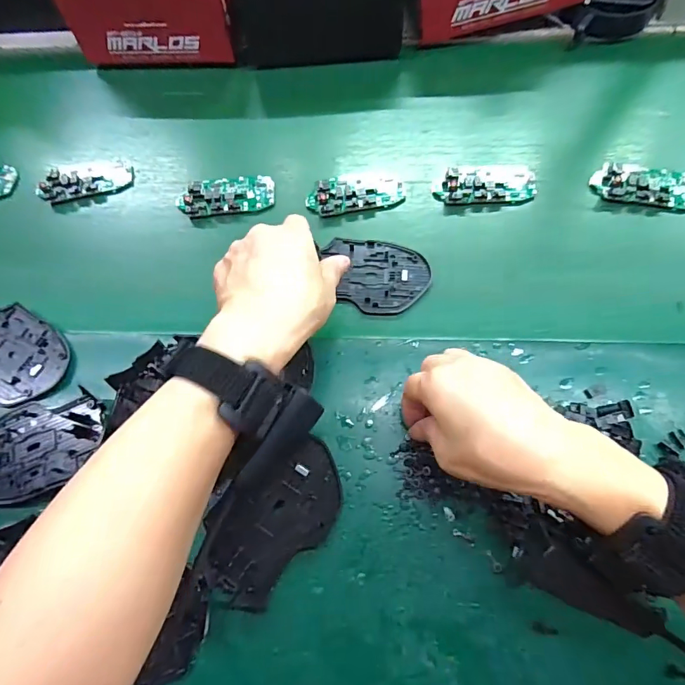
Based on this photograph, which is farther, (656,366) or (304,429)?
(656,366)

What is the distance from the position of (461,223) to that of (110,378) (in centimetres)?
34.6

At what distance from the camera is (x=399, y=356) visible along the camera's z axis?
1.168ft

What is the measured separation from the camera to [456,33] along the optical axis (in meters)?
0.503

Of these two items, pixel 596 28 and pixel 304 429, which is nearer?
pixel 304 429

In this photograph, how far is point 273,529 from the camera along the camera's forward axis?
0.990ft

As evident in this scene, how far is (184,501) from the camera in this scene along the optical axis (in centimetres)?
20.6

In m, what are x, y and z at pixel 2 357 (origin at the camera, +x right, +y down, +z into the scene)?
(-0.290, 0.013, 0.368)

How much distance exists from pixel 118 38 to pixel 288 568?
1.919 ft

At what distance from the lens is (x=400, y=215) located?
1.406ft

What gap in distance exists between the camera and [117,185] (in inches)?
17.80

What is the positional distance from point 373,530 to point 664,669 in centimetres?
19.7

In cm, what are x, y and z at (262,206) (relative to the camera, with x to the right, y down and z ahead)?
(-8.0, -13.6, 43.3)

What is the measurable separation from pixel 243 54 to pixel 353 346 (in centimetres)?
40.2

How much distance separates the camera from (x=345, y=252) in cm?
40.3

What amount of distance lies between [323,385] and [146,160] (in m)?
0.328

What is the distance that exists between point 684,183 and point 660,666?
404 mm

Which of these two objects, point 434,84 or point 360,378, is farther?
point 434,84

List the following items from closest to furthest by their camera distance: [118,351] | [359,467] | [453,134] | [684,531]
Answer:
[684,531], [359,467], [118,351], [453,134]

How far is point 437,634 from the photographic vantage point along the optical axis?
27.9cm

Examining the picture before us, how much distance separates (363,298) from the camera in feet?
1.252

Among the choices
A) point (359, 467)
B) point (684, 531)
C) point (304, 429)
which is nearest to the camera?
point (684, 531)

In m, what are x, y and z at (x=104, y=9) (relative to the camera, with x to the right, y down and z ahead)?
(-0.260, -0.364, 0.472)
